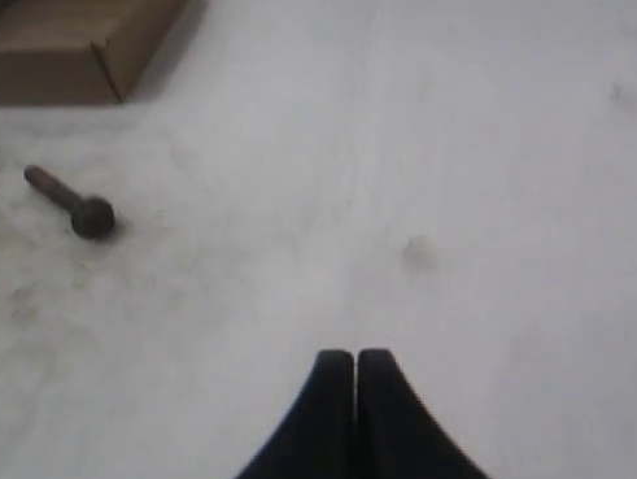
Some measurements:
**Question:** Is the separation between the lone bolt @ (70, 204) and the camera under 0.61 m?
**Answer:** Yep.

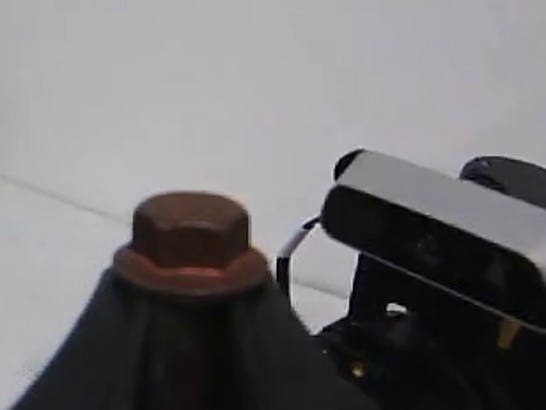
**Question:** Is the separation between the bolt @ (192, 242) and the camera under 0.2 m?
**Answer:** Yep.

